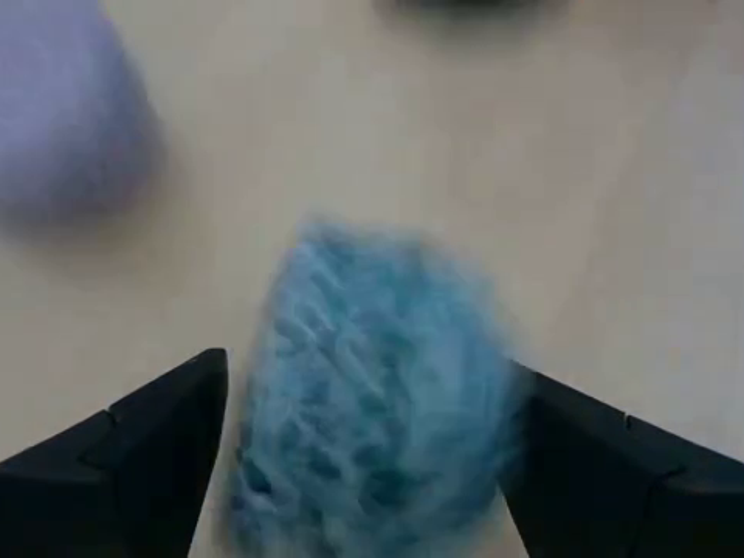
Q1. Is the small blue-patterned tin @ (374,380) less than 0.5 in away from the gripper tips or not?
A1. no

